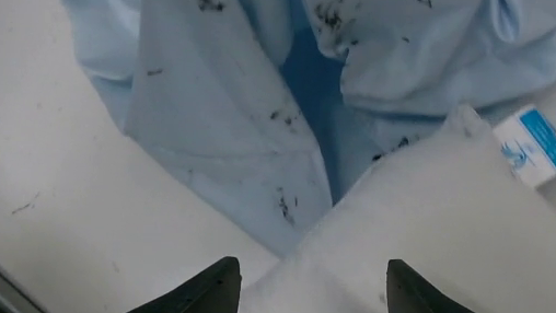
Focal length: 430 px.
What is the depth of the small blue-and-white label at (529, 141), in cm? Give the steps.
Real size ≈ 5.0 cm
Opposite edges: (510, 116), (555, 176)
Apparent size = √((555 - 510)² + (176 - 116)²) = 75 px
Distance = focal length · real size / apparent size = 430 · 5.0 / 75 = 28.7 cm
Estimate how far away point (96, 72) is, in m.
0.42
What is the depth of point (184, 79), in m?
0.28
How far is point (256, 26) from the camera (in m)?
0.25
